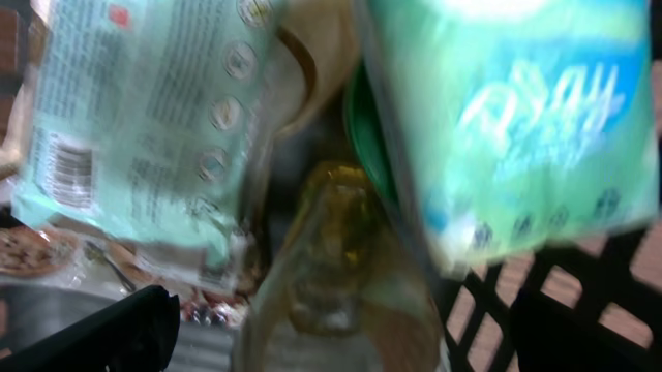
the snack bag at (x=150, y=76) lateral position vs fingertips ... Left 6.2 cm.
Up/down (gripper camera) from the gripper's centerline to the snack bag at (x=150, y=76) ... Up.
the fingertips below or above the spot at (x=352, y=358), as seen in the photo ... Above.
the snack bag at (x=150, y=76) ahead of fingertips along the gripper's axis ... 5.0 cm.
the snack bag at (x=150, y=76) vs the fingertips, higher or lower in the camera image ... Higher.
